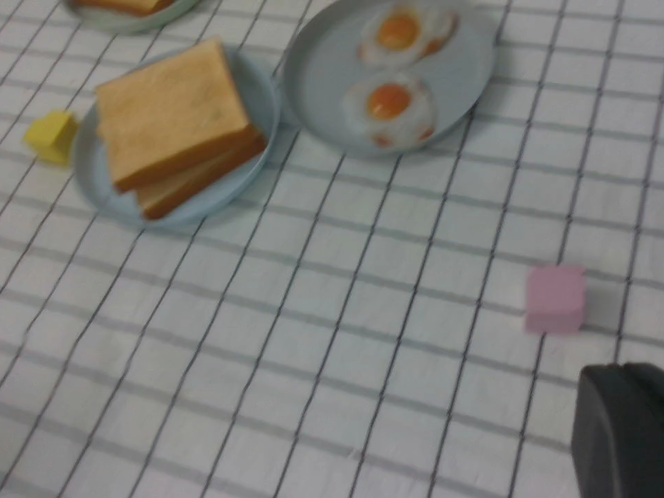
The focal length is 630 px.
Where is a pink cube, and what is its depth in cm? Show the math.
Position in the image: (555, 282)
Edge pixels: (554, 332), (556, 265)
Apparent size = √((556 - 554)² + (332 - 265)²) = 67 px
Real size ≈ 4.6 cm
Depth = focal length · real size / apparent size = 630 · 4.6 / 67 = 43.3 cm
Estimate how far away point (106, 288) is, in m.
0.508
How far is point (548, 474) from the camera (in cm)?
39.1
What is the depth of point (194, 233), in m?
0.520
